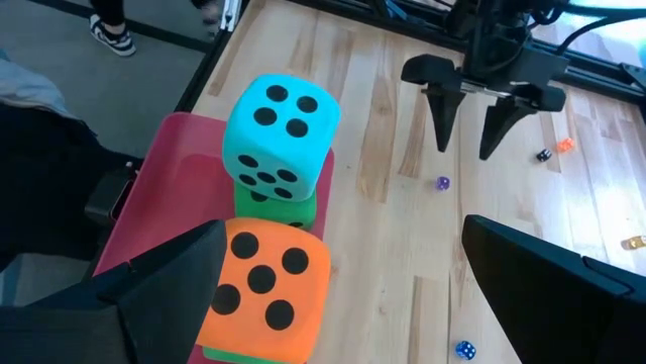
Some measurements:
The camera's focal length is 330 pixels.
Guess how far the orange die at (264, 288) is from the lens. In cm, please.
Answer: 19.4 cm
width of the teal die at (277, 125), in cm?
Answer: 7.6 cm
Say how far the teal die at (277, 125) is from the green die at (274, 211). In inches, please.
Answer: 3.6 in
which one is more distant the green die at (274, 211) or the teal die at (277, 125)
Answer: the green die
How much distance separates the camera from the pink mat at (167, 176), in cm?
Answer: 36.8 cm
